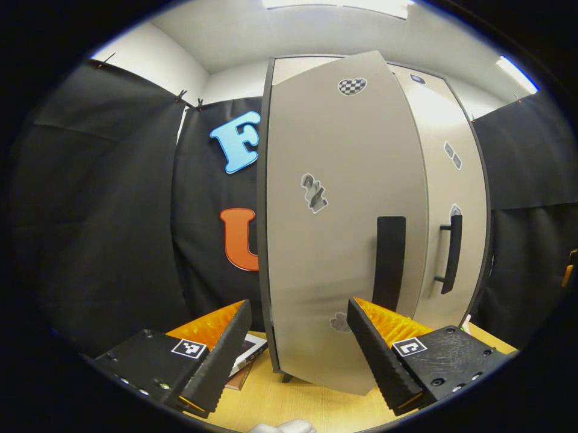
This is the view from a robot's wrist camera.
Seen from the camera, pixel (372, 265) lies at a depth of 228 millimeters.
Of pixel (170, 161) and pixel (322, 261), the more remote from the camera is pixel (170, 161).
The z-distance from the camera to pixel (242, 119) is 870 millimeters.
Seen from the camera, of pixel (255, 325) and pixel (437, 219) the further one is pixel (255, 325).
The photo places pixel (298, 293) at a depth of 307 millimeters.
A straight line from pixel (437, 219) to pixel (242, 119) would be 991 millimeters long.
